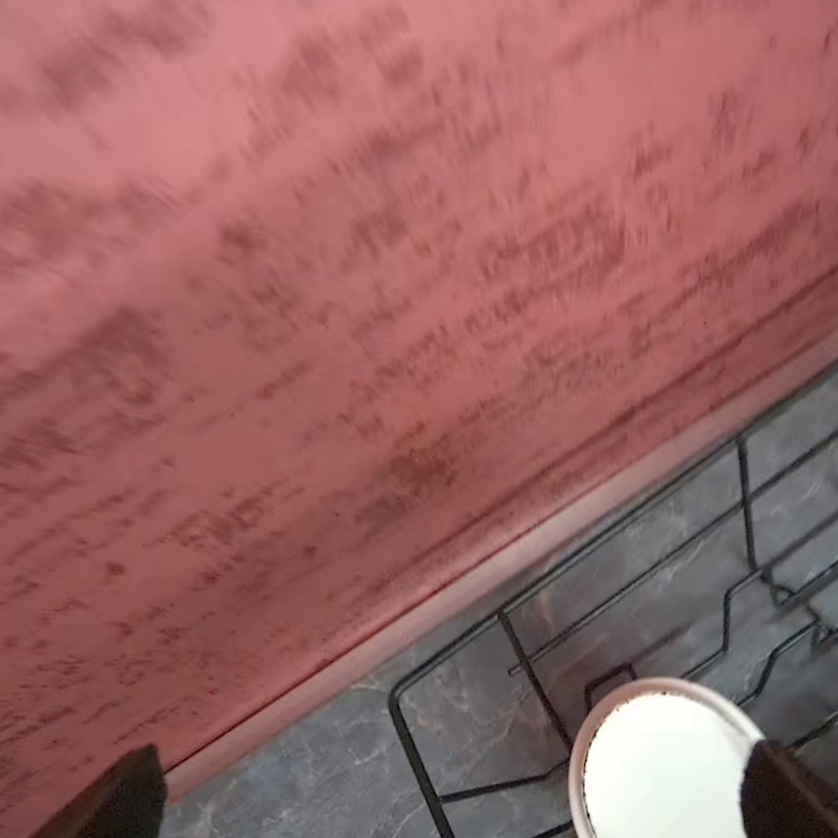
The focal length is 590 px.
**In the tool frame, what's the up-or-down component of the offset to the white mug at (663, 810) from the tool axis?**
Down by 13.3 cm

**Given the gripper's current pointing direction, how far ahead of the fingertips is the white mug at (663, 810)?**
Roughly 8.1 cm

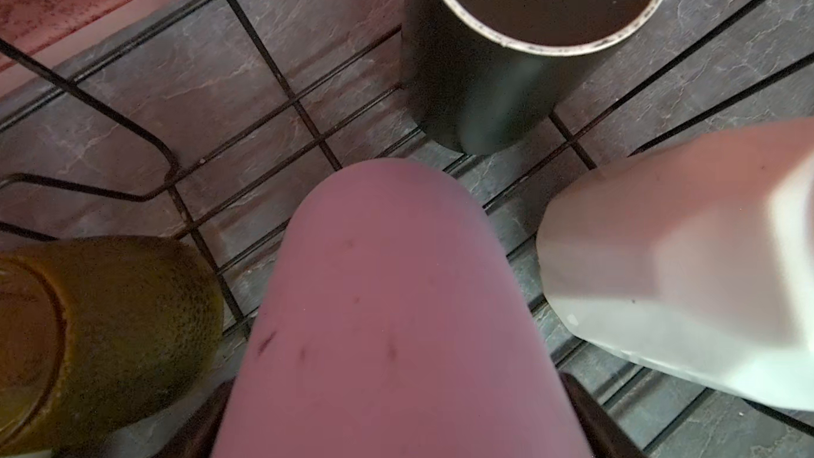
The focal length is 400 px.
**In the tool frame, what's the up-or-down component of the offset to the white mug at (720, 263) from the tool axis?**
Up by 2.5 cm

**Given the gripper's current pointing direction, how far ahead of the fingertips is the white mug at (720, 263)?**
Roughly 1.6 cm

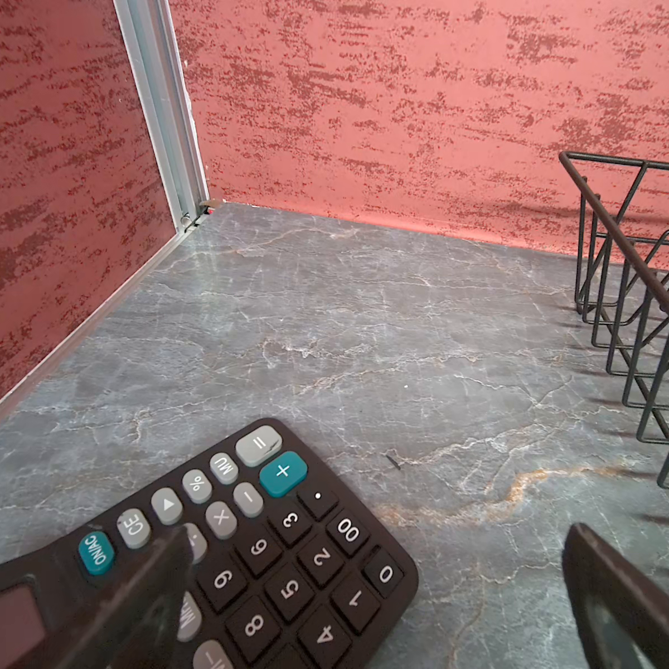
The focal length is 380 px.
**In the tool frame, what's the up-or-down component of the offset to the black calculator at (251, 551) from the tool axis?**
Down by 6.4 cm

**Given the gripper's current pointing direction, how far ahead of the fingertips is the black calculator at (251, 551)?**
Roughly 4.5 cm

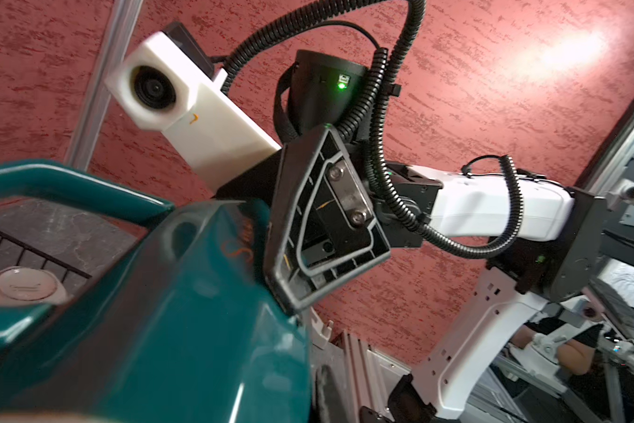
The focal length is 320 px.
**Given the gripper's current pointing direction, how far ahead of the fingertips is the upturned white cup at (18, 285)?**
Roughly 16.6 cm

